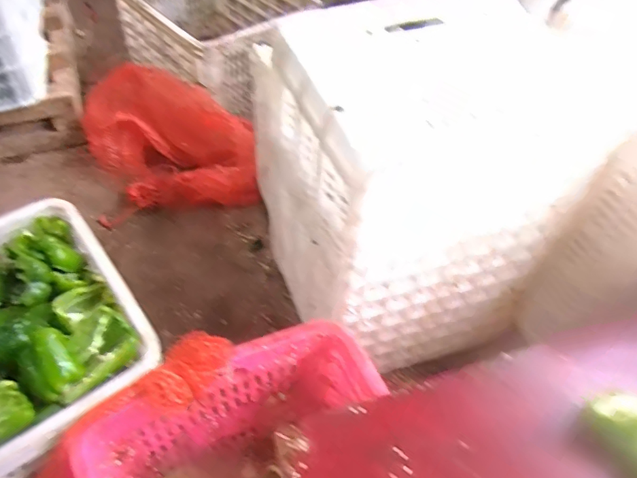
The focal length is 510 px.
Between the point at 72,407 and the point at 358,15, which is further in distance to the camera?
the point at 358,15

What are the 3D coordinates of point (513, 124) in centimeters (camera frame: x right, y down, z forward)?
(20.3, -12.0, 57.2)

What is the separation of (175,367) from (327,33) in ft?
1.513

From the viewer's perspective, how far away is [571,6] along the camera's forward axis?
733 mm

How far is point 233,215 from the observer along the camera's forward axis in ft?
3.836

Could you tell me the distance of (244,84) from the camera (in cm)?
122.7

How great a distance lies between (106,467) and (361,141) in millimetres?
489

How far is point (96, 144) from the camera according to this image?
1217 millimetres

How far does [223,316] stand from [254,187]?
1.148 ft

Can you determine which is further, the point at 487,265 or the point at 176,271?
the point at 176,271

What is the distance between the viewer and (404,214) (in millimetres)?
602

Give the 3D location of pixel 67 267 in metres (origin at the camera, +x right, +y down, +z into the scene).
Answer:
(-0.359, 0.041, 0.695)

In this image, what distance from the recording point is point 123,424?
1.902ft

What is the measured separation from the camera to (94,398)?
1.815 feet

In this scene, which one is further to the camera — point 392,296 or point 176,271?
point 176,271

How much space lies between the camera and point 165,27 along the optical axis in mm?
1201

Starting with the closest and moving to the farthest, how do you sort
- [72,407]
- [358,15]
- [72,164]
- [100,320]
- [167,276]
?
[72,407], [100,320], [358,15], [167,276], [72,164]

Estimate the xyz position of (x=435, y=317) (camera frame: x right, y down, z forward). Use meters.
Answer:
(0.178, 0.123, 0.820)

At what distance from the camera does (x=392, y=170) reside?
0.555 meters

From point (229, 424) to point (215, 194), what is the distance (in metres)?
0.558

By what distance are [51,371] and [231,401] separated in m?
0.230

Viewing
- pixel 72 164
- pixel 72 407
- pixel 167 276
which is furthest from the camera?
pixel 72 164

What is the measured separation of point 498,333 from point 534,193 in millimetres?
365
